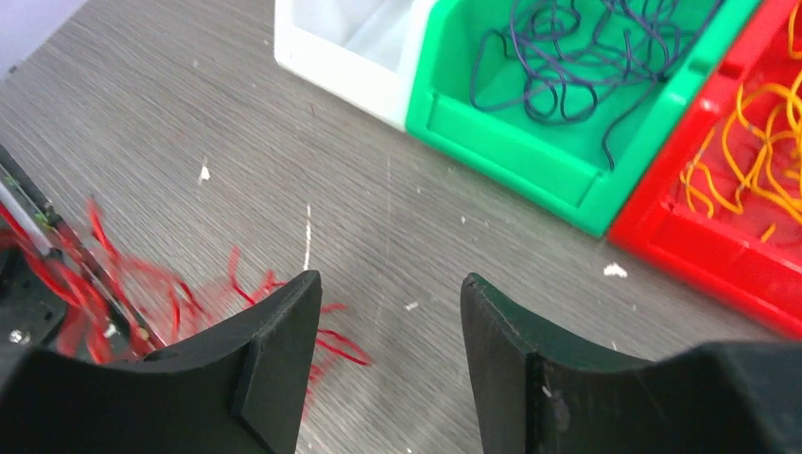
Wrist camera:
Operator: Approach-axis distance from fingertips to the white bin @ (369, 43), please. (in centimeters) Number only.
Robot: 22.7
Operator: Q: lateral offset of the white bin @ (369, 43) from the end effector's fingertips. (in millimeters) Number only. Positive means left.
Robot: +17
